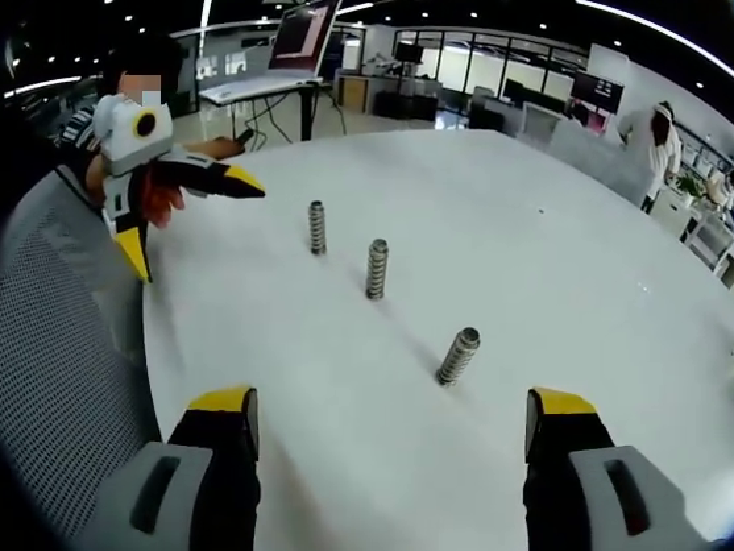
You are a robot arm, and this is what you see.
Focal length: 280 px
From the spot at pixel (457, 353), how far is the surface at (488, 458), in inches? Answer: Roughly 3.1 in
Is the distance from the camera to the spot at pixel (457, 353) greater than the distance to the surface at (498, 348)? Answer yes or no. Answer: No
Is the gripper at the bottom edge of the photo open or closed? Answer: The gripper is open, with its two fingers wide apart.
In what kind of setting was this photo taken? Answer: It was taken in a large indoor office or workshop space.
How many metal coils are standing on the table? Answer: Three metal coils.
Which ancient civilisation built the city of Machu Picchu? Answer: The Inca civilisation.
